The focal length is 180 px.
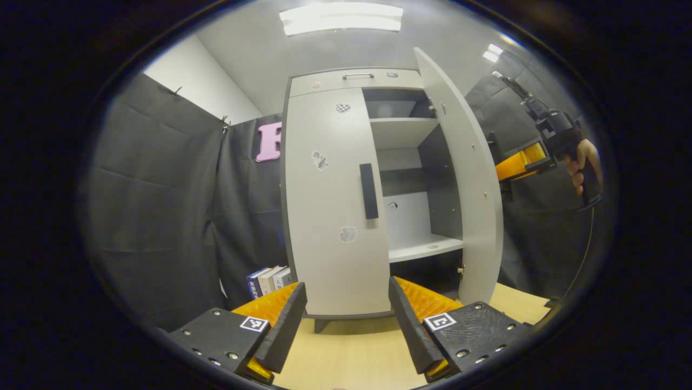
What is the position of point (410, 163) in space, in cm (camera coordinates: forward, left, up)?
(77.2, -31.4, 18.3)

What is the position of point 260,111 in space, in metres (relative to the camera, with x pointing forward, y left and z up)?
(2.440, 1.478, 1.712)

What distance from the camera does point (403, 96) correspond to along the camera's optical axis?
0.56m

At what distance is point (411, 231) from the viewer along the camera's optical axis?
0.74 metres

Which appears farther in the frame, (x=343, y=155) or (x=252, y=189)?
(x=252, y=189)

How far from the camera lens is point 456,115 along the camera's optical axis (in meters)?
0.37

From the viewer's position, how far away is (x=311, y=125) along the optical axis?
19.33 inches

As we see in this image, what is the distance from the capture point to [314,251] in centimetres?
44.2

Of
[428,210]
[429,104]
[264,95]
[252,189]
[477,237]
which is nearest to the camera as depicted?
[477,237]

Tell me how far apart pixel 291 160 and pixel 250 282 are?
499mm

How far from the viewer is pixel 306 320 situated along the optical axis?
0.55 metres

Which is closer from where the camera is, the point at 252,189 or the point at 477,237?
the point at 477,237

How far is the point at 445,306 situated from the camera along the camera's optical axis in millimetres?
77

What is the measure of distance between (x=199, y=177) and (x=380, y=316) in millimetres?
1259

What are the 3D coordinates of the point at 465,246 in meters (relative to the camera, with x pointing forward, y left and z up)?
(0.415, -0.371, -0.169)

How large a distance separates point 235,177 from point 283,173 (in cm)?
77.8

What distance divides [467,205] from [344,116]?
18.96 inches

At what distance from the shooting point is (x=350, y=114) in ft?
1.59

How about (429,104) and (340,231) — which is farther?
(429,104)

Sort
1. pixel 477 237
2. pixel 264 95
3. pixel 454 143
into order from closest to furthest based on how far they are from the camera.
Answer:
pixel 477 237 < pixel 454 143 < pixel 264 95

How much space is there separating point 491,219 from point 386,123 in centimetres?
46.3

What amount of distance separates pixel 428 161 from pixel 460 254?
0.46 m

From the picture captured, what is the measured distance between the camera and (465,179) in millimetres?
408
